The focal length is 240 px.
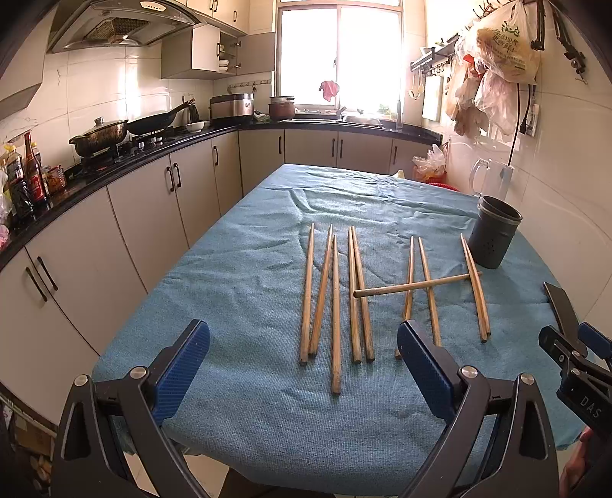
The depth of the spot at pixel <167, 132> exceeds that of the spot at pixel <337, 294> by 852 millimeters.
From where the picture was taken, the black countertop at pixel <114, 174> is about 629 millimeters away.
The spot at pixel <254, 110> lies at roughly 1857 millimeters from the camera.
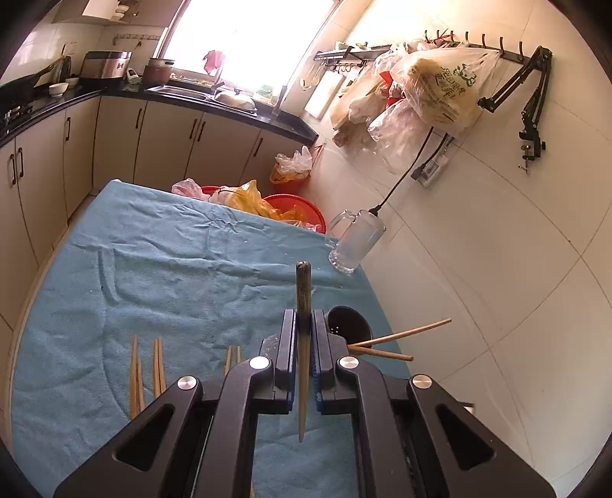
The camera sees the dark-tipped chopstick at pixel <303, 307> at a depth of 124 millimeters.
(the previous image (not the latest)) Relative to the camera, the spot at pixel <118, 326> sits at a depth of 729 millimeters.
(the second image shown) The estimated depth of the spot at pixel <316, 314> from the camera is 124 millimeters.
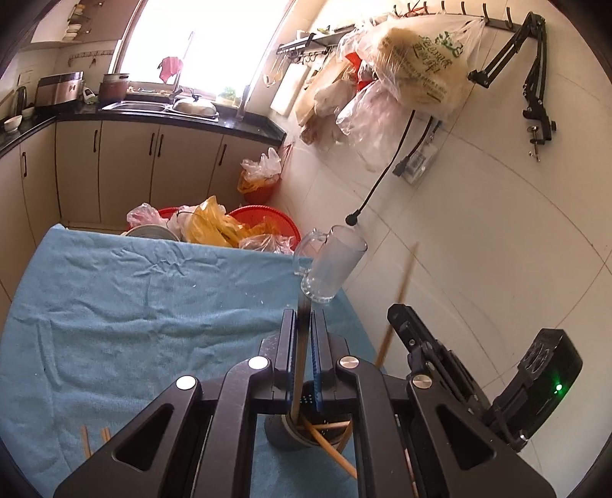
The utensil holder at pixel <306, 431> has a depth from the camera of 191 millimeters.
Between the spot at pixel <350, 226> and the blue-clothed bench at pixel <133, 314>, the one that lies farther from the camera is the spot at pixel <350, 226>.
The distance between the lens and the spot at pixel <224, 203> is 1375 millimeters.
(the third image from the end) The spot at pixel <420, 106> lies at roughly 1467 millimeters from the camera.
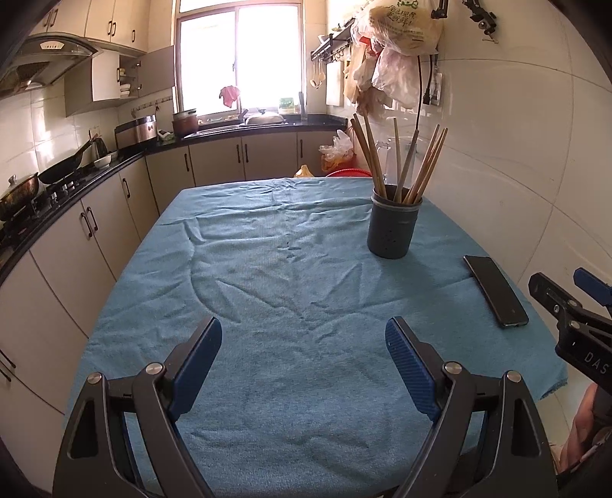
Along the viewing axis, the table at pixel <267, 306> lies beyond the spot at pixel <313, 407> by 106 millimeters.
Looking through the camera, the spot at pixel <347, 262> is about 363 millimeters away.
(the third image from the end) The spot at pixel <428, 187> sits 616 millimeters from the camera.
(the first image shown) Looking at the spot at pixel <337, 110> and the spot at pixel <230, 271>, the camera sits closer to the spot at pixel <230, 271>.
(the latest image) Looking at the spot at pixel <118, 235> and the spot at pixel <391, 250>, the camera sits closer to the spot at pixel <391, 250>.
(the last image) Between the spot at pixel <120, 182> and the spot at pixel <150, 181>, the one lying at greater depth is the spot at pixel <150, 181>.
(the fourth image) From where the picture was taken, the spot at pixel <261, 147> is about 1430 millimeters away.
